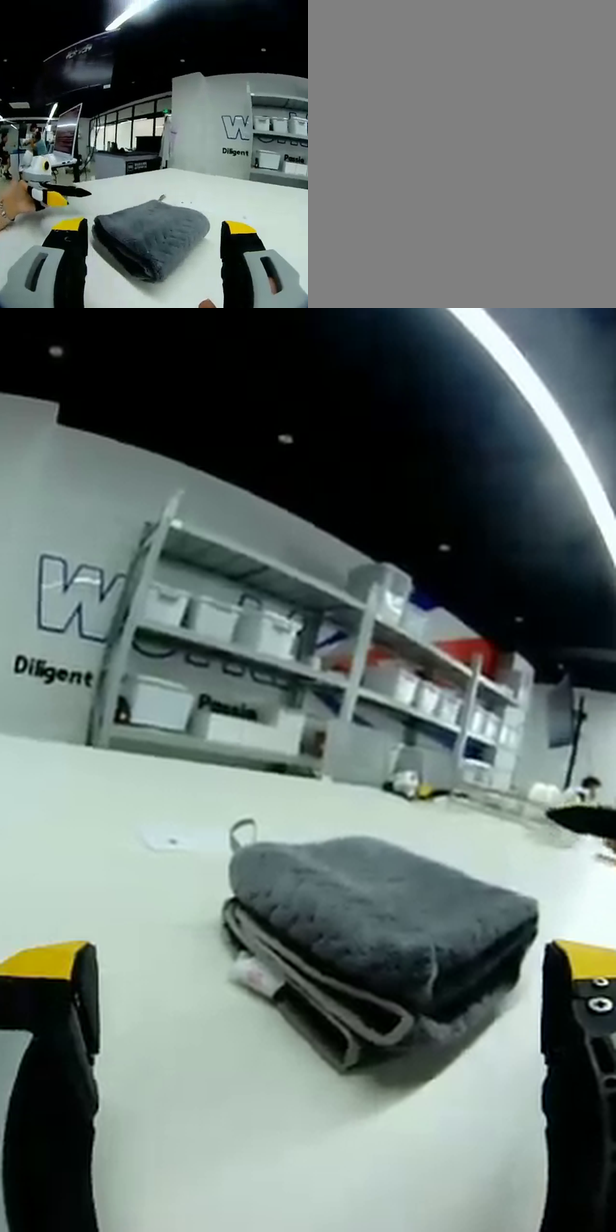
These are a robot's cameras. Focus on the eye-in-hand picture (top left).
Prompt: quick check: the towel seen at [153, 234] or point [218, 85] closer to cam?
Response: towel seen at [153, 234]

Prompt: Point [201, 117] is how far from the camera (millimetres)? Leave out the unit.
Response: 2585

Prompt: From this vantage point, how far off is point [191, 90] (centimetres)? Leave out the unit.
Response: 265.7

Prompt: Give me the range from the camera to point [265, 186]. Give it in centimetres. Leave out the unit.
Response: 60.9

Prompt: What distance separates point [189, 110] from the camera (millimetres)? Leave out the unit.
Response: 2711

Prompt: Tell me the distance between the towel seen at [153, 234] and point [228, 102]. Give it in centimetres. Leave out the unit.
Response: 279.2

